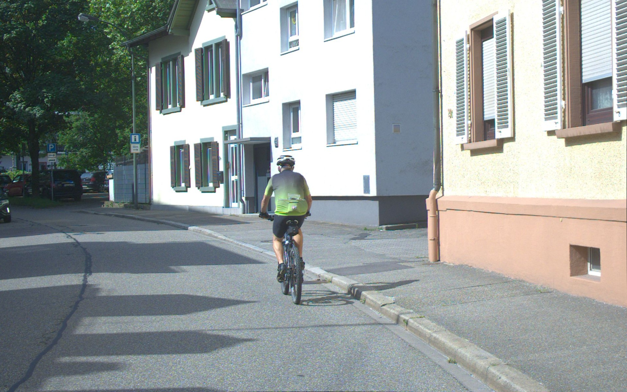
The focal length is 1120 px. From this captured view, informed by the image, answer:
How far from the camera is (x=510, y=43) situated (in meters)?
13.5

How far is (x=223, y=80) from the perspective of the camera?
38120mm

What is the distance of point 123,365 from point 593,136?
5.13m

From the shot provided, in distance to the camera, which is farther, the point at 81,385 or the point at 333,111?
the point at 333,111

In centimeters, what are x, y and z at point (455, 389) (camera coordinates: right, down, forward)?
(104, 142, 808)

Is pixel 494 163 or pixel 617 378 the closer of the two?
pixel 617 378

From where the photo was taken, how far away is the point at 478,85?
49.8 feet

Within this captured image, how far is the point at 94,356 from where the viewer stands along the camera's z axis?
944 cm

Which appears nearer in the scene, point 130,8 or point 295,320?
point 295,320

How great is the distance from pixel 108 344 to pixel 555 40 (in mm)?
5764

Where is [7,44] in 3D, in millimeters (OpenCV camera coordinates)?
(-15288, -7383, 56335)

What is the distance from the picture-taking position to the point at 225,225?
31.1 meters

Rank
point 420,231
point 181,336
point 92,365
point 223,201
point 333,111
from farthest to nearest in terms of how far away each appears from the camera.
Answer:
1. point 223,201
2. point 333,111
3. point 420,231
4. point 181,336
5. point 92,365

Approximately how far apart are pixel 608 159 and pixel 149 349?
188 inches

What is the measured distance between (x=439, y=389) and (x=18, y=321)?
5669 mm

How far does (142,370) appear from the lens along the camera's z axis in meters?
8.75

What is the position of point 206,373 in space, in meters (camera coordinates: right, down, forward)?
(-0.82, 1.41, 8.75)

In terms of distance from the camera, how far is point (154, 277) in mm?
16823

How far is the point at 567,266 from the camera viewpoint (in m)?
11.8

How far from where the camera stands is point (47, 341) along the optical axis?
10451 millimetres

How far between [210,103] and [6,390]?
31779 mm

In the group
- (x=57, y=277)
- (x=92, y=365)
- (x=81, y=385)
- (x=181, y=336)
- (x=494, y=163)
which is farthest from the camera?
(x=57, y=277)

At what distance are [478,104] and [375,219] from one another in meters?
13.4
